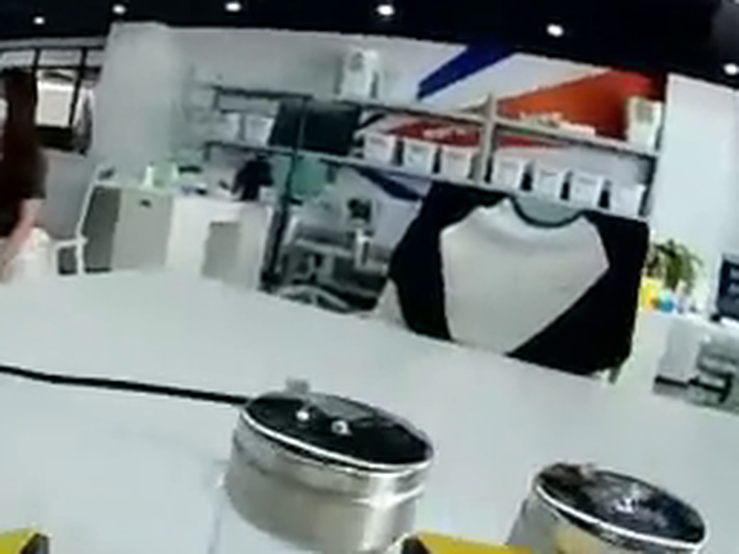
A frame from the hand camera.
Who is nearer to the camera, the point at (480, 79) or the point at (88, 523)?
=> the point at (88, 523)
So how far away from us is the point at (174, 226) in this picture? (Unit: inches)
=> 125.0 inches
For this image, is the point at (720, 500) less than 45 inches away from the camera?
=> yep
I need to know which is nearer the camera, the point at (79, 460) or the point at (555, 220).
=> the point at (79, 460)
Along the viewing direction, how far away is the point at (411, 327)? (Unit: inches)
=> 41.4 inches
